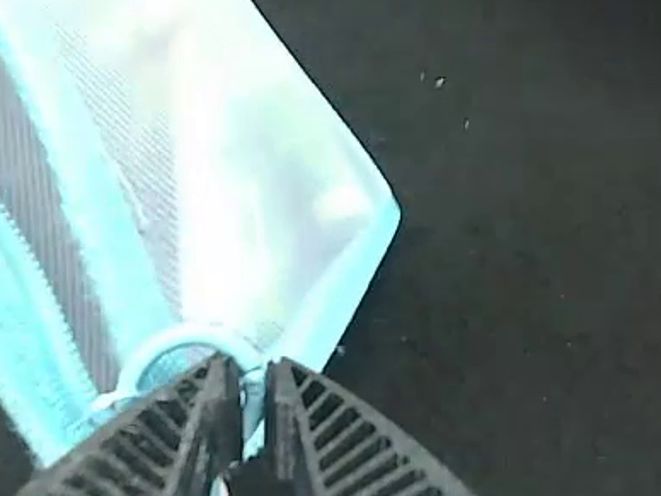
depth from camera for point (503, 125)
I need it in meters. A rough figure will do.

0.35

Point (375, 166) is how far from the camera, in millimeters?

330

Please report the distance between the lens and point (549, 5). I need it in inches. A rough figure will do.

15

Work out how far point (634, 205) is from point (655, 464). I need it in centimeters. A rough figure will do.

11

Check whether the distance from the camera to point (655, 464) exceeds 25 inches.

No.

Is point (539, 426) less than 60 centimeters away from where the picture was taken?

Yes.

